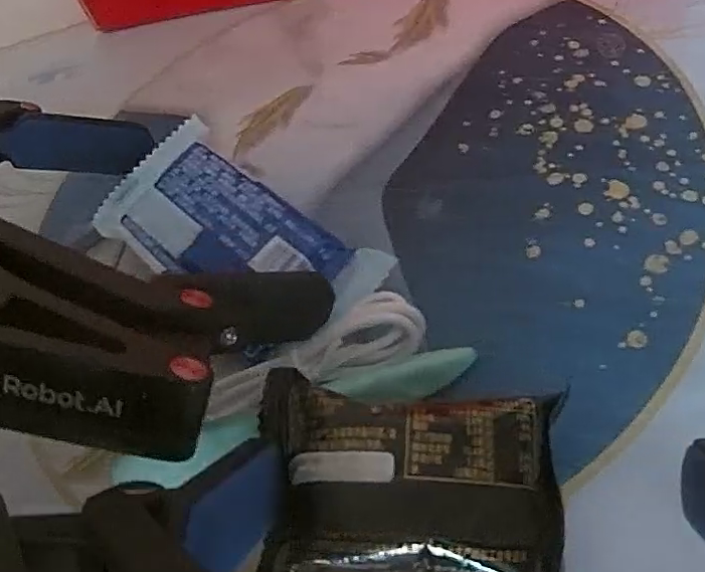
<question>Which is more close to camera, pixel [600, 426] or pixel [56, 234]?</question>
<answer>Pixel [600, 426].</answer>
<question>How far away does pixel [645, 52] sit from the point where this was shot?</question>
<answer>Approximately 23.1 centimeters.</answer>
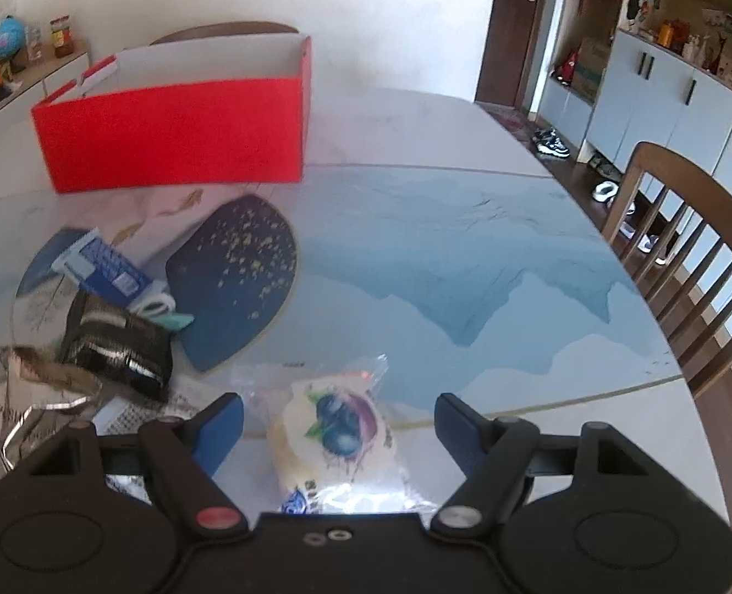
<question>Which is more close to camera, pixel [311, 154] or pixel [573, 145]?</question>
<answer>Pixel [311, 154].</answer>
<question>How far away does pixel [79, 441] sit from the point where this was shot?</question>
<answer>Approximately 7.0 centimeters.</answer>
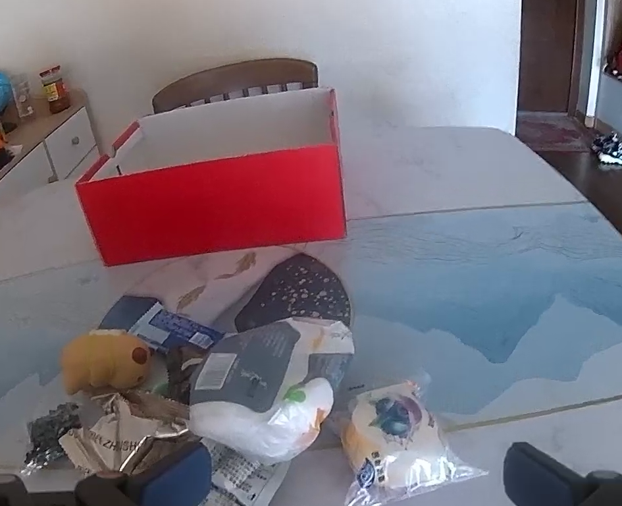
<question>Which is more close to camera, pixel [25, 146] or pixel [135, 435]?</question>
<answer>Pixel [135, 435].</answer>
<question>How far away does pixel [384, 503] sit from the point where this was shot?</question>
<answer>Approximately 26.1 centimeters.</answer>
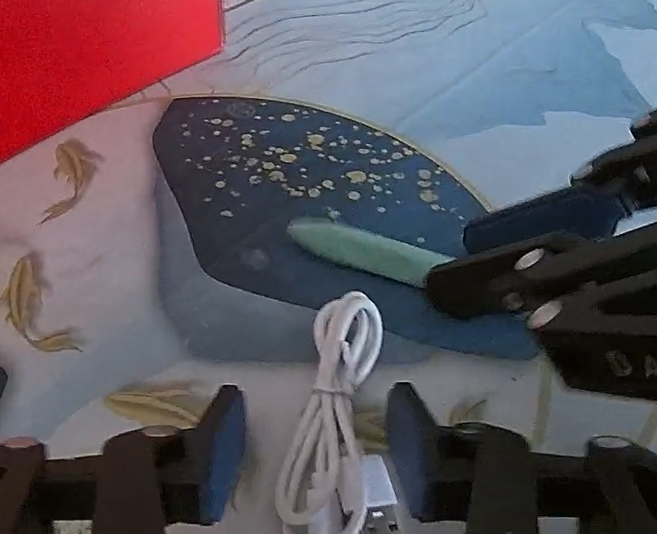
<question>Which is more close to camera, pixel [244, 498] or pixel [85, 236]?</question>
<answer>Pixel [244, 498].</answer>
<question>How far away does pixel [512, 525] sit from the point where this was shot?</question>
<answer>Approximately 7.1 centimeters.</answer>
